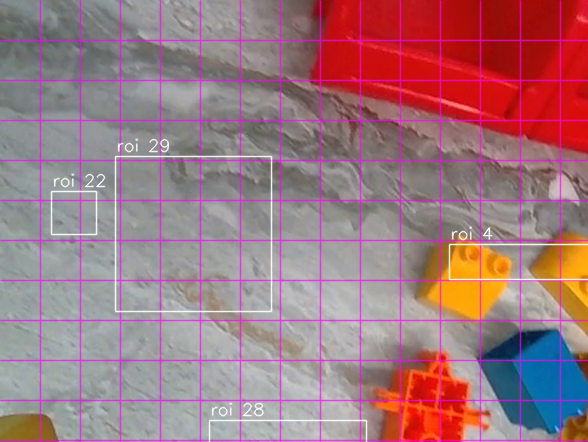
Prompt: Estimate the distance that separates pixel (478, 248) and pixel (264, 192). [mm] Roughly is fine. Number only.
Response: 109

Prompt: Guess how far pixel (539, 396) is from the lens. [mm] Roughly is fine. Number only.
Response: 260

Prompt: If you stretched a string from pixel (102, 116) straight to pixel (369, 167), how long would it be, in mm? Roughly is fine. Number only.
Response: 135

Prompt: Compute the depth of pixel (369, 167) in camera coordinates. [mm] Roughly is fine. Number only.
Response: 301

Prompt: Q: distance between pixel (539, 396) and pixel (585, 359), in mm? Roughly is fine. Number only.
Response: 37

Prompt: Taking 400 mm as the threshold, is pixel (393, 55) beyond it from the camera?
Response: No.

